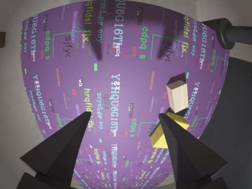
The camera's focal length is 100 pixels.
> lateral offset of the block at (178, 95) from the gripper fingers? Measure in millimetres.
104 millimetres right
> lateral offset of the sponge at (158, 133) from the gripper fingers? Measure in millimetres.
79 millimetres right
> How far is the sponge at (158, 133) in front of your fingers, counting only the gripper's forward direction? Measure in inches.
2.6 inches
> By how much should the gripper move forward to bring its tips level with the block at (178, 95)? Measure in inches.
2.6 inches
